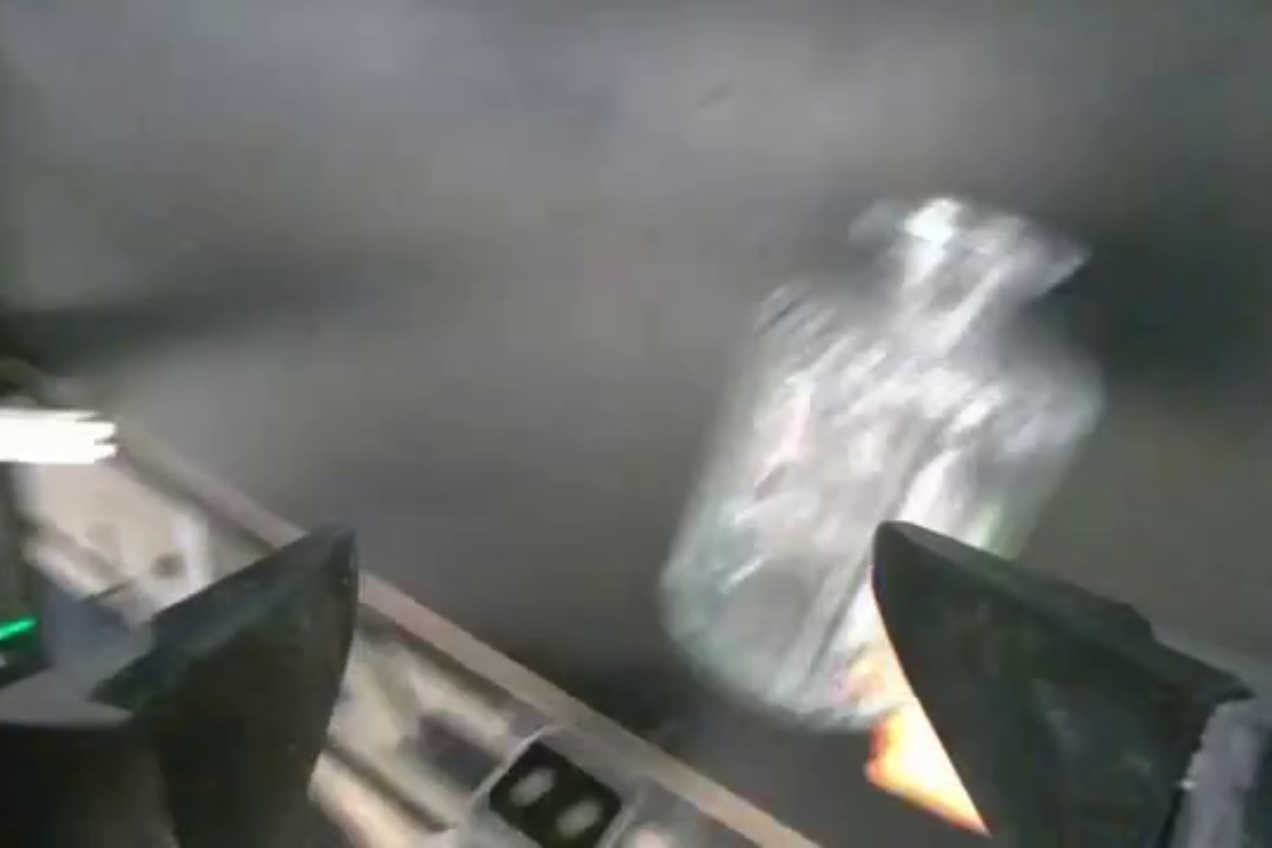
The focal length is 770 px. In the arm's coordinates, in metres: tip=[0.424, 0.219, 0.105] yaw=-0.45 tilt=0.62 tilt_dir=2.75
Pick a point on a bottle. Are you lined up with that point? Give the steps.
Bottle: at (910, 408)
Going straight down, the gripper lands at: (844, 377)
Error right in the image ~ 0.016 m
Error up in the image ~ -0.003 m
Image right, in the arm's axes = (cos(yaw), sin(yaw)) = (cos(-0.45), sin(-0.45)) = (0.900, -0.435)
Image up, in the arm's axes = (-sin(yaw), cos(yaw)) = (0.435, 0.900)
Move = error right * image right + error up * image up = 0.016 * (0.900, -0.435) + (-0.003) * (0.435, 0.900) = (0.013, -0.010) m
Target = tip + move = (0.424, 0.219) + (0.013, -0.010) = (0.437, 0.209) m
Distance to move = sqrt(0.013**2 + (-0.010)**2) = 0.016 m
Lined up (within 0.02 m)? 0.016 < 0.02, so yes
